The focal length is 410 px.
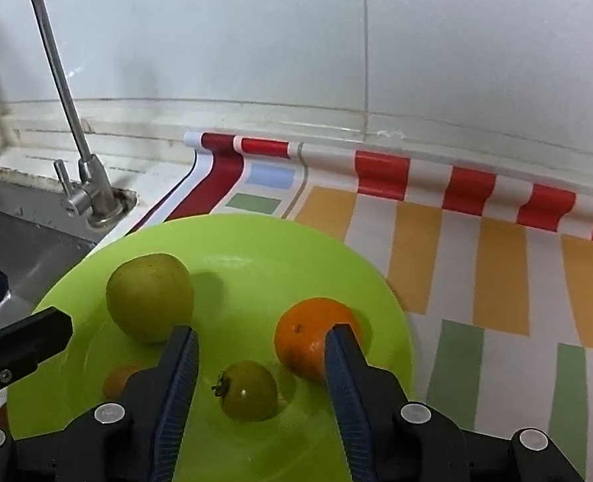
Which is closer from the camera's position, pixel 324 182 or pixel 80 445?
pixel 80 445

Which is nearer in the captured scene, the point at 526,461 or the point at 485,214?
the point at 526,461

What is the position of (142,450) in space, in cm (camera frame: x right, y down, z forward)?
(-2.9, 4.1, 6.9)

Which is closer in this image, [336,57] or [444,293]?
[444,293]

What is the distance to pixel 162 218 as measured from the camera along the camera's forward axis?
0.324 metres

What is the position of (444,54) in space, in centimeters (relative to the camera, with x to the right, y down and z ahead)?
(10.8, -13.1, 25.8)

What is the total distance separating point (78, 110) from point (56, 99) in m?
0.047

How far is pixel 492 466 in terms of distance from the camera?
0.069 m

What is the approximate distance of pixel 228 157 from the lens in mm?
360

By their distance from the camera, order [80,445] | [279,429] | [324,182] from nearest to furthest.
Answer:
1. [80,445]
2. [279,429]
3. [324,182]

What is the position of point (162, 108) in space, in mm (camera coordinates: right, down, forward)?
(-131, -130, 374)

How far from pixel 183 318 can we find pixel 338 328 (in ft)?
0.397

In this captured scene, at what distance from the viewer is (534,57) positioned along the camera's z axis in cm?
23.2

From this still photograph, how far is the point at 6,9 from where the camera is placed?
1.142 feet

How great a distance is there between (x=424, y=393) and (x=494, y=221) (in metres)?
0.162

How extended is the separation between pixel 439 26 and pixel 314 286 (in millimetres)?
197

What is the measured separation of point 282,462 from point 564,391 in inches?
6.30

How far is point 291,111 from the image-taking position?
0.333 meters

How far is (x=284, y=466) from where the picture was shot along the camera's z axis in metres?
0.164

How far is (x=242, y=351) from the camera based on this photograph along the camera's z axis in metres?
0.218

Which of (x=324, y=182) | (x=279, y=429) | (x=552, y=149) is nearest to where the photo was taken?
(x=279, y=429)

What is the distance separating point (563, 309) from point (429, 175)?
13.8cm

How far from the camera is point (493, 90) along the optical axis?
0.855 ft
